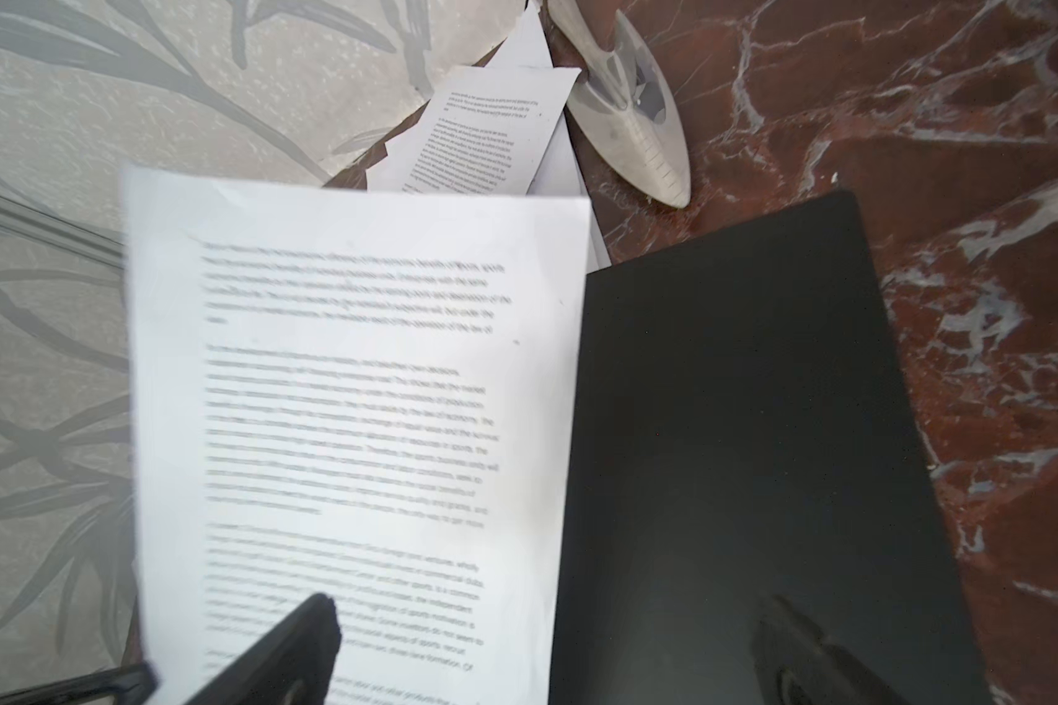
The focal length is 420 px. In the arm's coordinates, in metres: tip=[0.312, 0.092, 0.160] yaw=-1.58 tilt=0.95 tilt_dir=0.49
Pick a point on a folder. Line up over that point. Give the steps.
Folder: at (732, 451)
Where the gripper would land: (698, 566)
Offset right in the image ≈ 0.024 m
Offset up in the image ≈ 0.051 m
Image right, in the arm's axes = (cos(yaw), sin(yaw)) = (cos(-1.58), sin(-1.58)) = (-0.009, -1.000)
Image up, in the arm's axes = (-sin(yaw), cos(yaw)) = (1.000, -0.009)
Move = offset right × image right + offset up × image up = 0.024 × (-0.009, -1.000) + 0.051 × (1.000, -0.009) = (0.051, -0.024) m
Target = tip + move = (0.312, 0.092) + (0.051, -0.024) = (0.363, 0.068) m
Length of the move = √(0.051² + (-0.024)²) = 0.056 m
Lined up already (within 0.02 m)? 0.056 ≥ 0.02, so no
